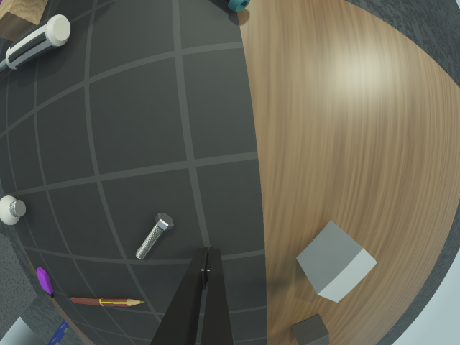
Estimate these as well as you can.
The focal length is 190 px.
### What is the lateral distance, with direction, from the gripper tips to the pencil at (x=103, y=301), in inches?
3.8 inches left

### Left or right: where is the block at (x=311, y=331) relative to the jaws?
Right

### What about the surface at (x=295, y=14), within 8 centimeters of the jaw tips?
No

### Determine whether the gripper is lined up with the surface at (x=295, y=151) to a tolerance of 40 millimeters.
No

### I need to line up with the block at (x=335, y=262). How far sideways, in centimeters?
6.9 centimeters right

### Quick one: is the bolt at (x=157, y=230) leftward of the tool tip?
Yes

